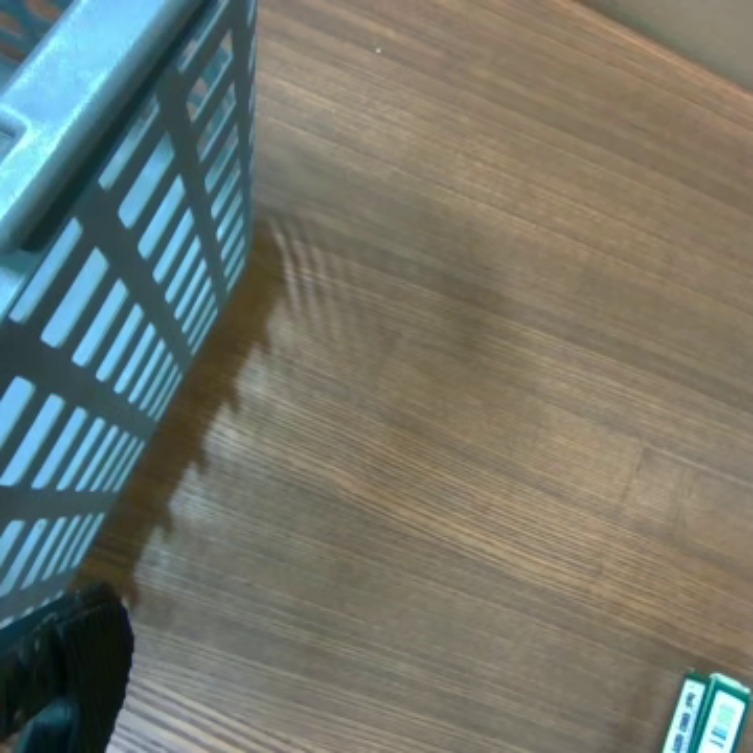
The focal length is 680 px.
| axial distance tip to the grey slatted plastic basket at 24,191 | 0.04 meters. |
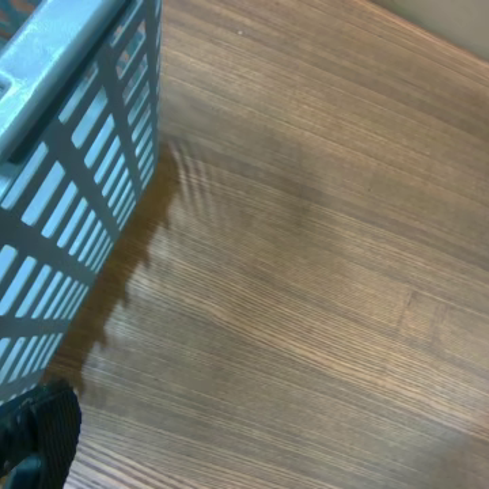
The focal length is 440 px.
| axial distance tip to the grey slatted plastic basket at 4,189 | 0.03 meters. |
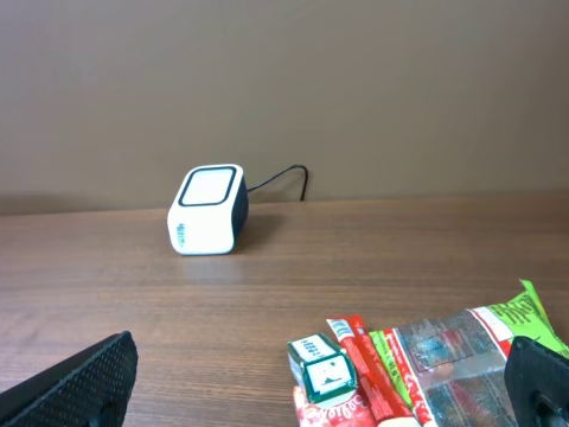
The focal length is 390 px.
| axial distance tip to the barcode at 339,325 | 0.19 meters. |
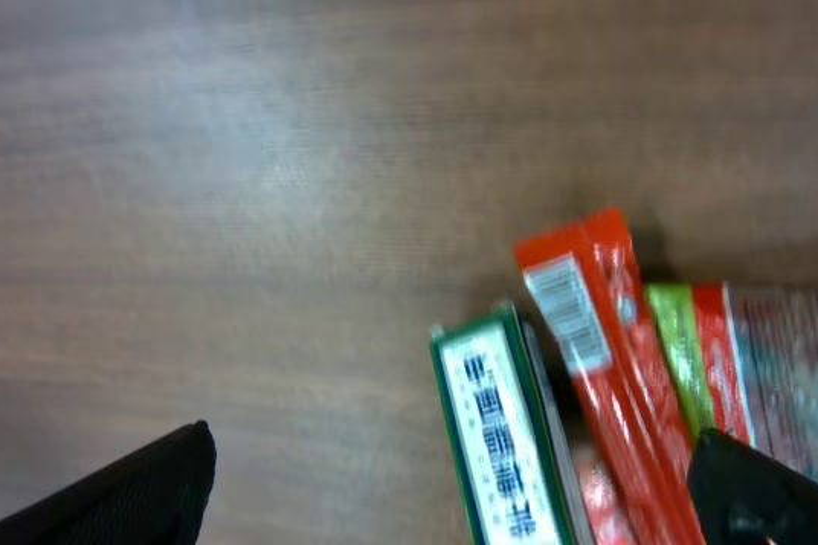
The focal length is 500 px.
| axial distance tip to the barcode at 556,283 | 0.06 meters. |
